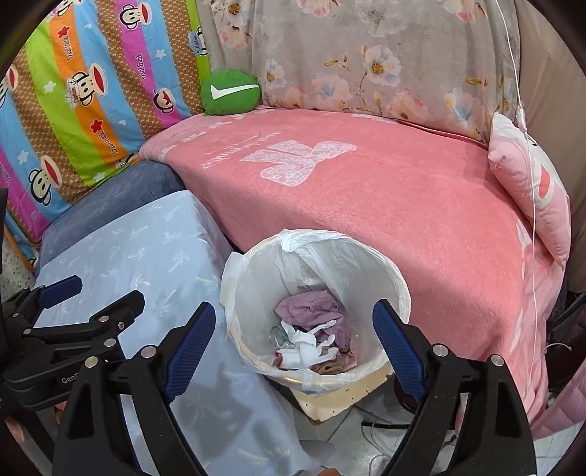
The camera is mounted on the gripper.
Is the point at (339, 294) or is the point at (471, 265) the farther one from the camera?
A. the point at (471, 265)
B. the point at (339, 294)

B. the point at (339, 294)

Is the point at (184, 337) more than 4 cm from where the picture was taken?
A. No
B. Yes

B. Yes

Say whether the point at (389, 344) sits closer to the lens than the point at (166, 162) does.
A. No
B. Yes

B. Yes

Let me know the depth of the point at (329, 79).
A. 40.2 cm
B. 155.4 cm
C. 79.1 cm
D. 305.5 cm

C. 79.1 cm

At what distance from the camera does the point at (247, 132) appear?
A. 39.9 cm
B. 75.1 cm

B. 75.1 cm

In the actual world, the point at (329, 79) is how far from the point at (471, 265)?
A. 93.0 cm
B. 188.3 cm
C. 381.0 cm

A. 93.0 cm

What's the length of the vector from the point at (166, 162) to the point at (339, 294)?
A. 22.1 cm
B. 11.7 cm
C. 79.4 cm
D. 41.9 cm

C. 79.4 cm

Work out how far the point at (389, 344) is from the point at (184, 337).
A. 2.4 cm
B. 9.0 cm
C. 1.3 cm
D. 4.7 cm

B. 9.0 cm

